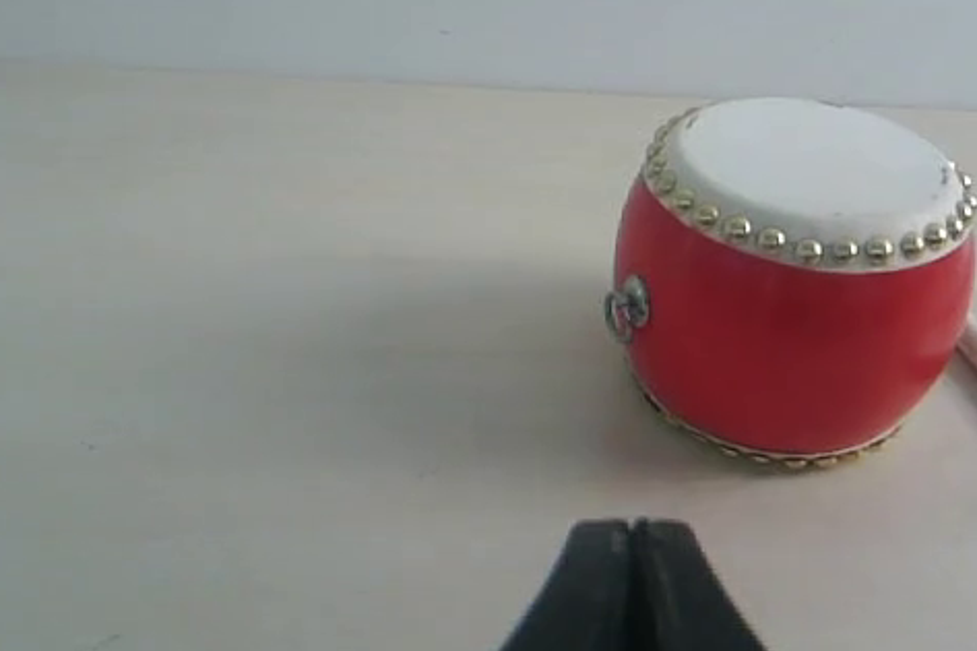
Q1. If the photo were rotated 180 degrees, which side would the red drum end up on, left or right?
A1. left

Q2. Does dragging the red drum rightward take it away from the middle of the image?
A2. yes

